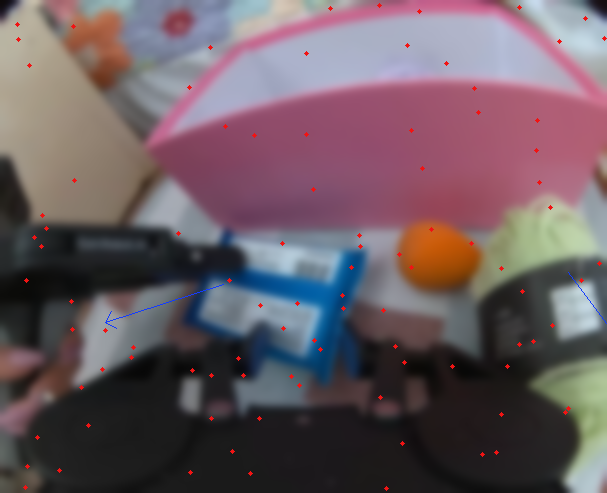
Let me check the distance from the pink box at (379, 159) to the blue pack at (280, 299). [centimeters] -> 9.7 cm
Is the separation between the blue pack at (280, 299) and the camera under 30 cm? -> yes
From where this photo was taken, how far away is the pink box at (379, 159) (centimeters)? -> 13.6 cm
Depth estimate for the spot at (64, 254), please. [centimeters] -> 8.6 cm
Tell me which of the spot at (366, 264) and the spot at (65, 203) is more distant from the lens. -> the spot at (65, 203)
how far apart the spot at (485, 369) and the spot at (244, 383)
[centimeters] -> 14.7 cm
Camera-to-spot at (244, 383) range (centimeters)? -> 17.1 cm
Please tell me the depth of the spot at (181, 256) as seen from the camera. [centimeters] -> 13.8 cm
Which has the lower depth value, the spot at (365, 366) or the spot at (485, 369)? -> the spot at (485, 369)
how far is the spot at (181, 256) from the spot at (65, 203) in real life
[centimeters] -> 28.2 cm
